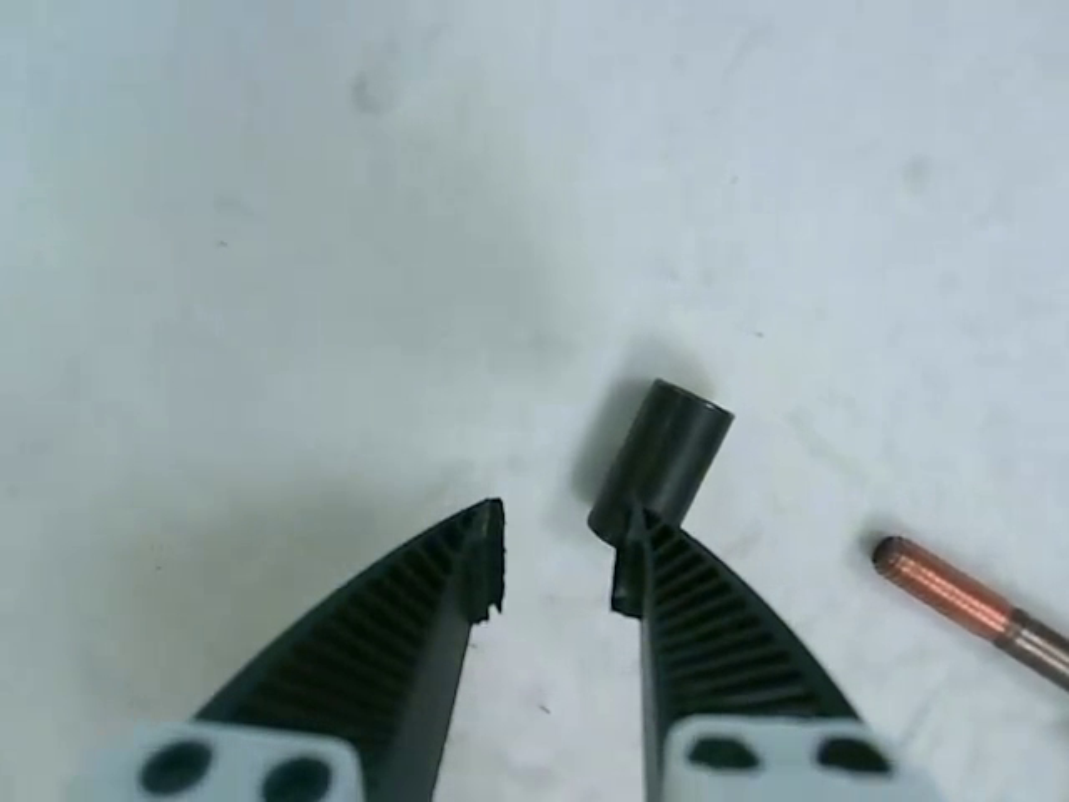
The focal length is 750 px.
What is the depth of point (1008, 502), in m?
0.16
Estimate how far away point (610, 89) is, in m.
0.15
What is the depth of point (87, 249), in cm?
16.1
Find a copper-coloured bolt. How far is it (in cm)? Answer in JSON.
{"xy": [967, 598], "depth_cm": 15.6}
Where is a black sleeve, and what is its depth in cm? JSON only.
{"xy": [667, 456], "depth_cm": 15.6}
